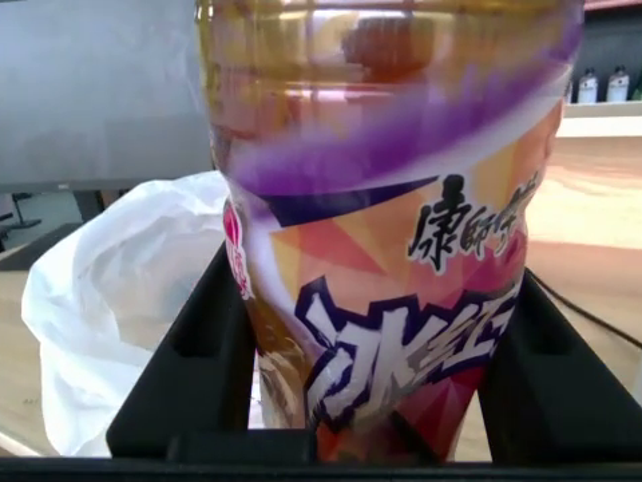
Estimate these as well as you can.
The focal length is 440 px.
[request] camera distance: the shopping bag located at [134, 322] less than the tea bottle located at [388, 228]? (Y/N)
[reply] N
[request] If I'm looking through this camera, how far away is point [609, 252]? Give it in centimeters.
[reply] 53.5cm
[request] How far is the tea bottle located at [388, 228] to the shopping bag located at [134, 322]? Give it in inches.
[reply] 16.8in
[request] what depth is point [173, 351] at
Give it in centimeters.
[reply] 7.9cm
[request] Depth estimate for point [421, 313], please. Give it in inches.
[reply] 2.9in
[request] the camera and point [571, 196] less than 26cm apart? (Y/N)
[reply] N
